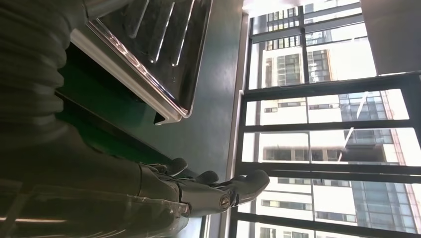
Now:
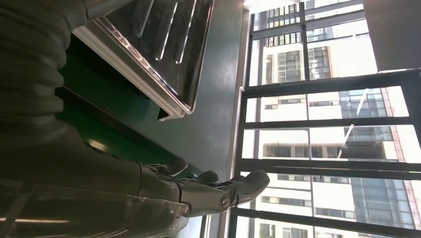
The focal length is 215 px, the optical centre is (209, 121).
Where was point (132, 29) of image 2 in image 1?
[125, 30]
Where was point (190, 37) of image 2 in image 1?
[187, 39]
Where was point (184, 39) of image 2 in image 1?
[181, 41]
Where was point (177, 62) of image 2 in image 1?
[174, 64]
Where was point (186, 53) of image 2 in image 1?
[183, 56]
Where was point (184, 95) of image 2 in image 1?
[181, 99]
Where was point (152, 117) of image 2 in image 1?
[148, 122]
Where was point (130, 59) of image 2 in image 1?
[123, 61]
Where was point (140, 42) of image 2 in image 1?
[134, 43]
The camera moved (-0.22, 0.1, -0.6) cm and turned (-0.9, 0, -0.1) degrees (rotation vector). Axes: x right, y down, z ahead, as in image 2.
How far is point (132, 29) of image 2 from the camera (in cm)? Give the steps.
Same point in image 1: (125, 30)
Lens distortion: small
With the camera's turn undone = (125, 30) rotated by (0.9, 0, 0.1) degrees = (125, 26)
Disparity in x = 125 - 132 = -7 px, too small to triangulate
Estimated depth ≈ 14.5 cm
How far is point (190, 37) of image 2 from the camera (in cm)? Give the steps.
Same point in image 1: (187, 39)
Lens distortion: small
With the camera's turn undone = (187, 39) rotated by (0.9, 0, 0.1) degrees = (187, 35)
Disparity in x = 187 - 190 = -3 px, too small to triangulate
Estimated depth ≈ 21.8 cm
